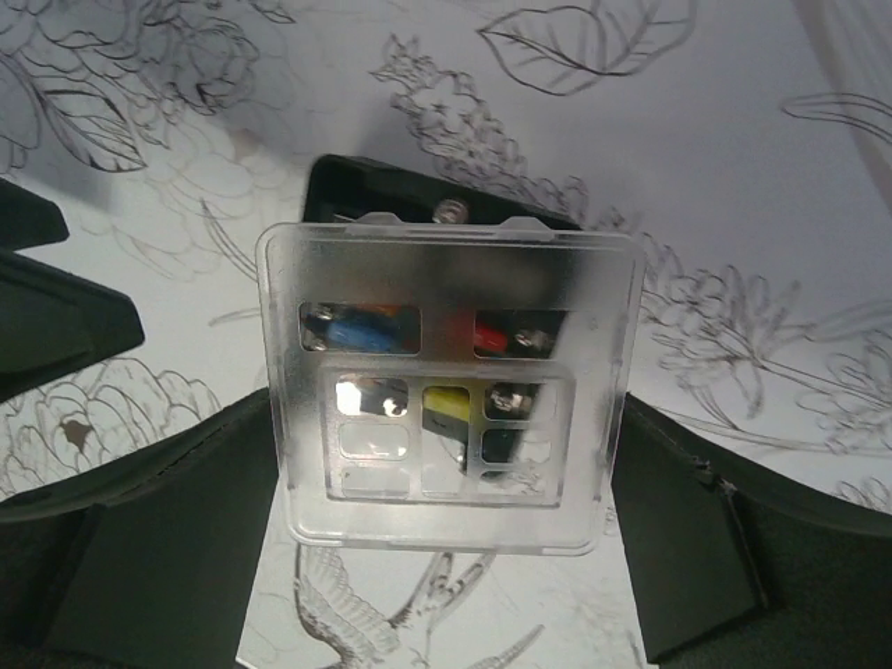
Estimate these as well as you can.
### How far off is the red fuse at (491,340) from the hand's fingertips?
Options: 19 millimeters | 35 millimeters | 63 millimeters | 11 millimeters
35 millimeters

